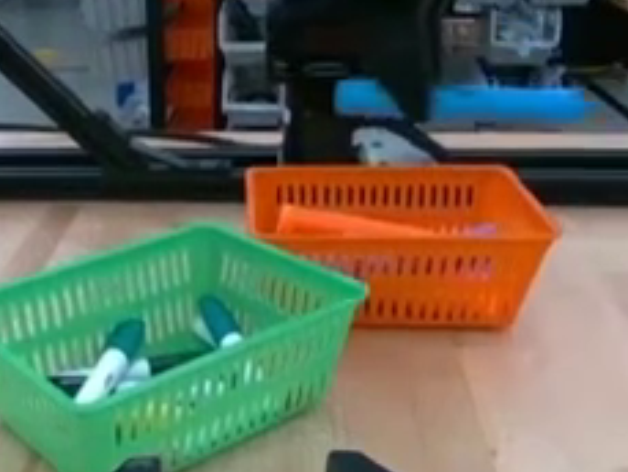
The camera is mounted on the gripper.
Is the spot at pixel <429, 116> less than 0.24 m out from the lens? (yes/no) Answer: no
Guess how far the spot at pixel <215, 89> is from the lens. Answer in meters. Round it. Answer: 2.58 m
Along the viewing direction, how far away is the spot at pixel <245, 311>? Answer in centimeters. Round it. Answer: 44 cm
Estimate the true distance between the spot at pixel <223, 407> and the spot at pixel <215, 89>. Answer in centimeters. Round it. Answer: 230 cm
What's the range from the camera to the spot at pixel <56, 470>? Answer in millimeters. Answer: 342 mm
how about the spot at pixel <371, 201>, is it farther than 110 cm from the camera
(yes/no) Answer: no
